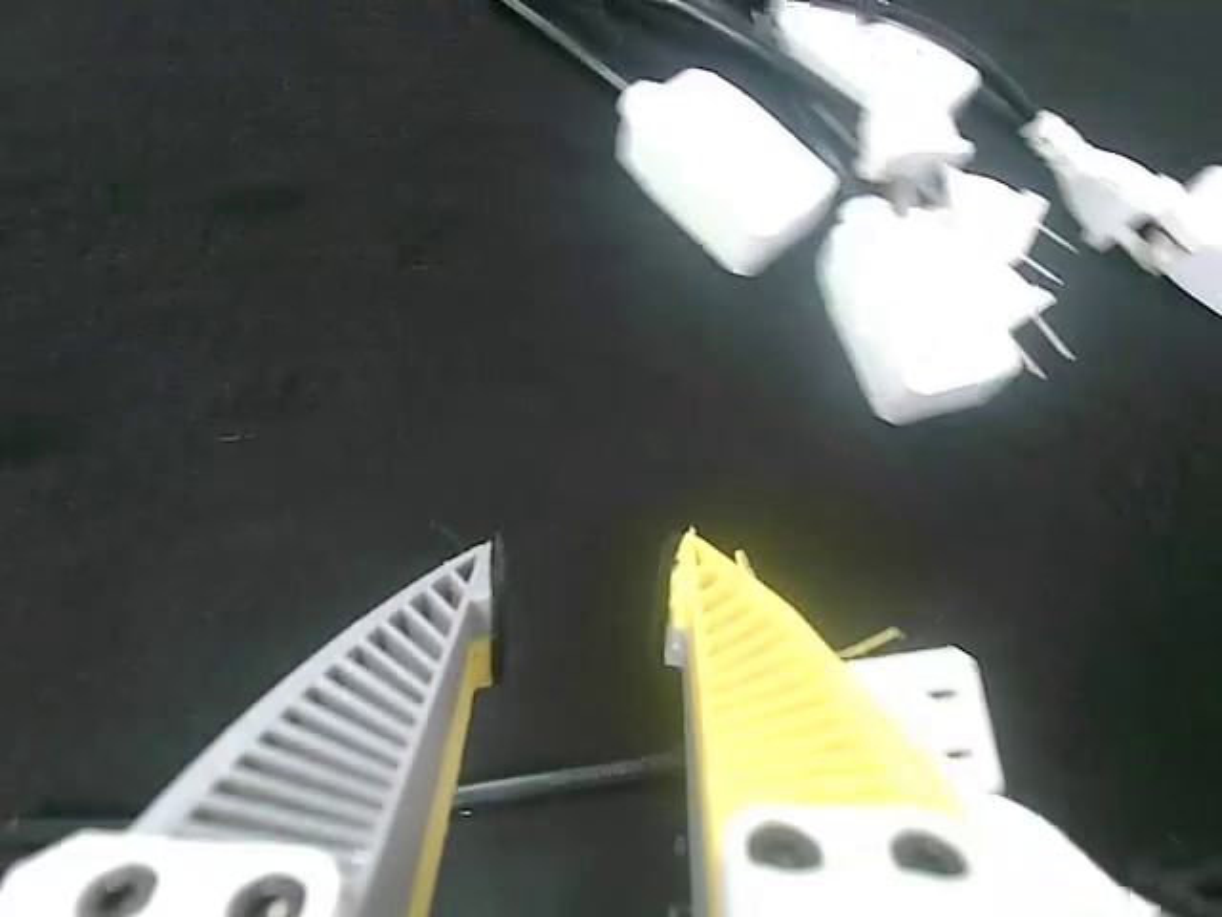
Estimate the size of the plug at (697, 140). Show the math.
Real size ≈ 5.9 cm
Edges: (640, 83), (796, 238)
Apparent size = √((796 - 640)² + (238 - 83)²) = 220 px
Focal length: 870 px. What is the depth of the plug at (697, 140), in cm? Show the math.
Depth = focal length · real size / apparent size = 870 · 5.9 / 220 = 23.3 cm
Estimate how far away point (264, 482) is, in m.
0.192
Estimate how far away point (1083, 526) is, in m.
0.213
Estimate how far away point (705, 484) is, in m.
0.204
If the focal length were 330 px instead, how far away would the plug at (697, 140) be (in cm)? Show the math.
Depth = focal length · real size / apparent size = 330 · 5.9 / 220 = 8.9 cm
